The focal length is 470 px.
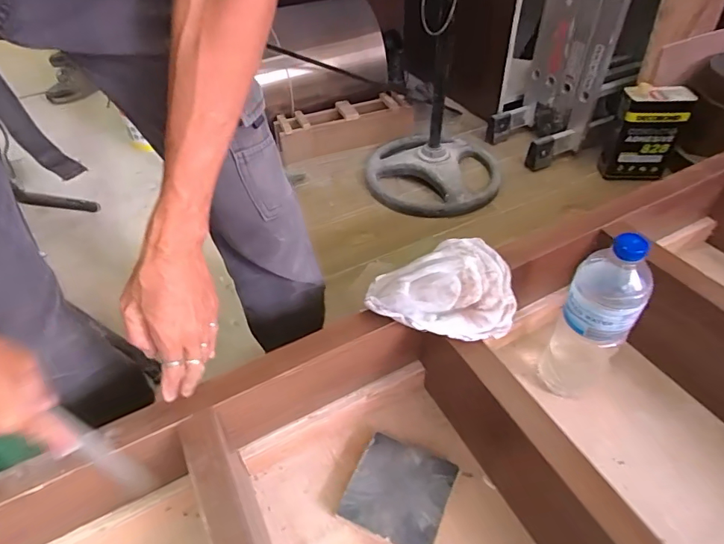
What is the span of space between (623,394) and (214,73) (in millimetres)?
639

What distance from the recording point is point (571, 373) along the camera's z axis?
0.629m

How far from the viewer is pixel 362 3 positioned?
1.648m

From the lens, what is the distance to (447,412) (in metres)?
0.638

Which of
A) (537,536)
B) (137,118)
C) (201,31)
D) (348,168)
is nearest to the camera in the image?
(201,31)

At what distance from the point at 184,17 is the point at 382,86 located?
1.386 meters

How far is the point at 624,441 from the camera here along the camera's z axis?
60.0 cm

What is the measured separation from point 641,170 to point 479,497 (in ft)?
4.557

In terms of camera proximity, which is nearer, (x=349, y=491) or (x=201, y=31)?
(x=201, y=31)

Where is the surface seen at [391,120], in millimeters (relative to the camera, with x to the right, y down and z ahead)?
(101, -518, 1599)

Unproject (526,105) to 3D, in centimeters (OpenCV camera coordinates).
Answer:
(60.8, -61.4, 172.3)

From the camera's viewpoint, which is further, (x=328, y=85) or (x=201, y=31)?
(x=328, y=85)

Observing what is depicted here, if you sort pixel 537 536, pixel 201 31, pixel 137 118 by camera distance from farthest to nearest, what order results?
pixel 537 536 > pixel 137 118 > pixel 201 31

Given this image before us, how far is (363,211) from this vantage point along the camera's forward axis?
1486 mm

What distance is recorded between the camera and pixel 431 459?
0.568 meters

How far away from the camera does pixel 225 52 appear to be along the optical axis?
1.178 ft

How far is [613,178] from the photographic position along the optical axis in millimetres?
1457

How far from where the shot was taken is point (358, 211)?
4.904 feet

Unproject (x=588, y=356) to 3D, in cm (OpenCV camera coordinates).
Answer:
(30.9, 11.6, 63.6)

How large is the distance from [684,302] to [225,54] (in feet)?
2.041

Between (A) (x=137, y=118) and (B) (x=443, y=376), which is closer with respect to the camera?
(A) (x=137, y=118)

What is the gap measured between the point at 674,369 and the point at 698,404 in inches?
2.05

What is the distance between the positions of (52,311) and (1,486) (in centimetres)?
17.5
